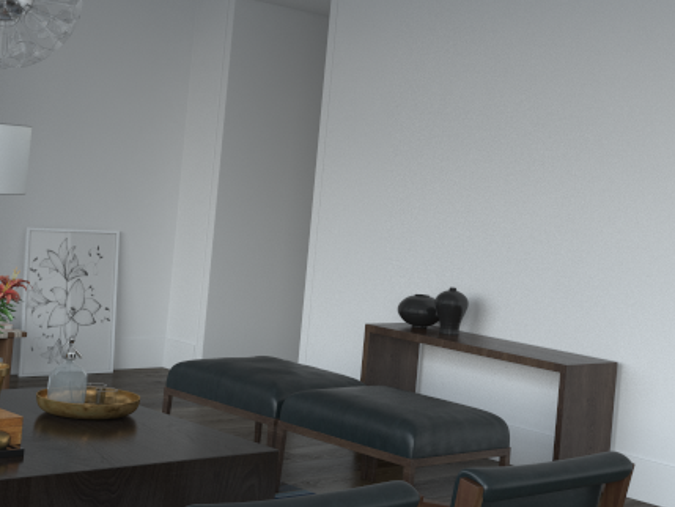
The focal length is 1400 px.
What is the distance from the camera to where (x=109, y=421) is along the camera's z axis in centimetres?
538

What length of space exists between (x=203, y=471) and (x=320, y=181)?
3608 millimetres

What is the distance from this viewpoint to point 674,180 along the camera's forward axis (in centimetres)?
636

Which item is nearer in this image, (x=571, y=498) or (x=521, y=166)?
(x=571, y=498)

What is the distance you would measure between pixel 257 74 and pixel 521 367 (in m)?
3.07

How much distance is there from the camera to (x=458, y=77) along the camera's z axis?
24.4ft

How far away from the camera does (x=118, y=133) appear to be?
8972 mm

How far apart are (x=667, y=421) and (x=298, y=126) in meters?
3.86

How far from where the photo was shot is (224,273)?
30.0 feet

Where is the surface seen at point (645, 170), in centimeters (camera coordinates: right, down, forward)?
(146, -39, 649)

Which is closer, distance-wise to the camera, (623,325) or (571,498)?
(571,498)

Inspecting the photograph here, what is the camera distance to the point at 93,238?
890 centimetres

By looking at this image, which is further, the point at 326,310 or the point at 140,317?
the point at 140,317

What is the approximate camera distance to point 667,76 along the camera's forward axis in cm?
640

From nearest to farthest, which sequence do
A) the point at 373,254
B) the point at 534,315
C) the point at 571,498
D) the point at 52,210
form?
the point at 571,498 → the point at 534,315 → the point at 373,254 → the point at 52,210

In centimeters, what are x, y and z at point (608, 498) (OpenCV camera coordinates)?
(77, 70, 398)

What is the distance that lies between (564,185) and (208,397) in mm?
2000

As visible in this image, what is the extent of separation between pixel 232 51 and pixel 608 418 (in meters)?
3.74

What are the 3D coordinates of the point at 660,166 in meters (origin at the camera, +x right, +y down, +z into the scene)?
(1.51, -0.40, 6.43)

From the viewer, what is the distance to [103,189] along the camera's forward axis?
29.3 feet

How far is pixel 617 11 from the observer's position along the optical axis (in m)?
6.63

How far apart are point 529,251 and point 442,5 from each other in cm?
149

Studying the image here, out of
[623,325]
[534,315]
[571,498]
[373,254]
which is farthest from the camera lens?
[373,254]
